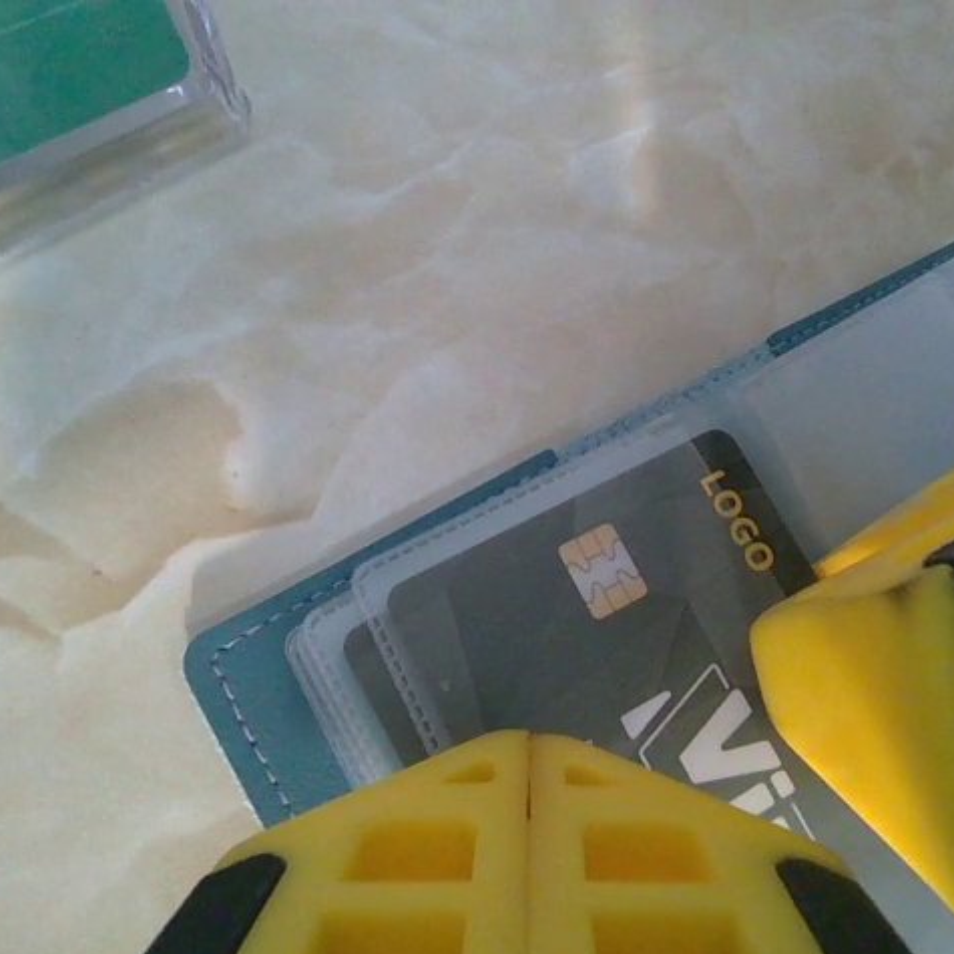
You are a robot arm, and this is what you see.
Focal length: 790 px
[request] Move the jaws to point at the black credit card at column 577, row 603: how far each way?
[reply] right: 0.2in, then up: 0.5in
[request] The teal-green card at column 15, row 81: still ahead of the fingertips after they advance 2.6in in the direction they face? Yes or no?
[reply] no
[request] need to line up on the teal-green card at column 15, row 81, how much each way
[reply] left: 2.6in, then up: 3.0in
